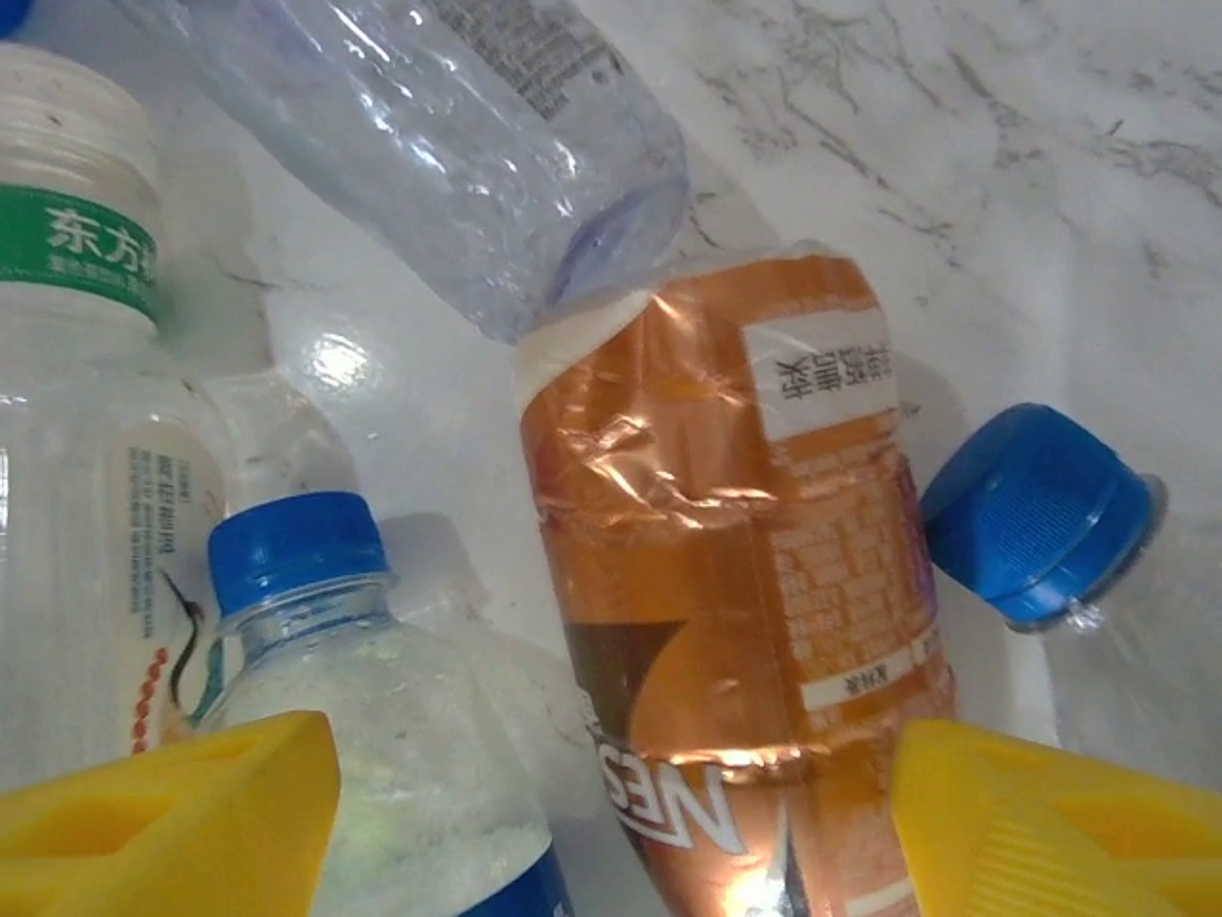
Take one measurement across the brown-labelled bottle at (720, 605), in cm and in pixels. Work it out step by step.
Actual span: about 5.1 cm
Edges: (567, 635), (930, 565)
Span in pixels = sqrt((930 - 567)^2 + (635 - 565)^2) = 370 px
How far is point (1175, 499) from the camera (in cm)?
14.3
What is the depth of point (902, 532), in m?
0.097
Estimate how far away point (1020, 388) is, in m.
0.147
